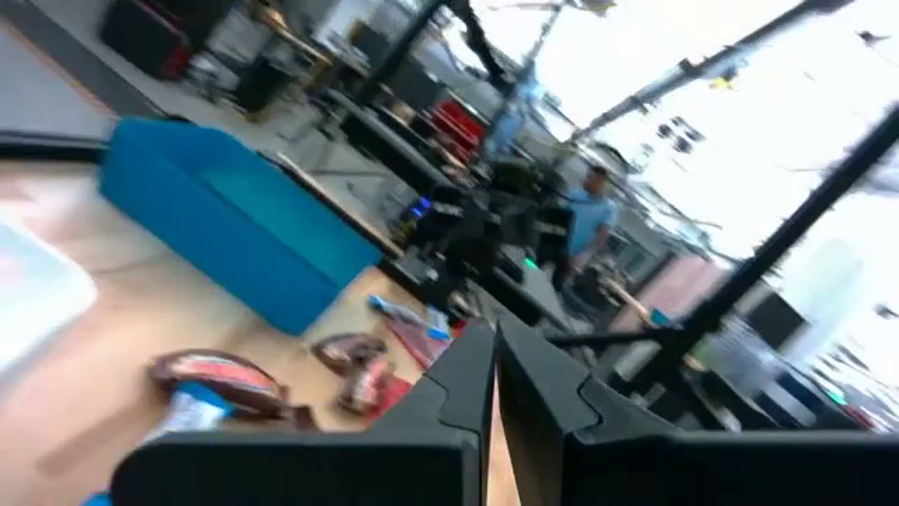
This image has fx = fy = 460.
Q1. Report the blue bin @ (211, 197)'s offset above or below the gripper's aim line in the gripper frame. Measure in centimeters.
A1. 3.1 centimetres down.

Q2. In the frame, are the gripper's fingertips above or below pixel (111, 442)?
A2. Above.

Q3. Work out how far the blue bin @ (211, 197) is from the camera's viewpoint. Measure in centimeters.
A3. Approximately 39.7 centimetres.

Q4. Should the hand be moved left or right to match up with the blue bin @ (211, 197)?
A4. Left.

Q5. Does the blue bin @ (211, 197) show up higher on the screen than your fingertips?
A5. Yes.

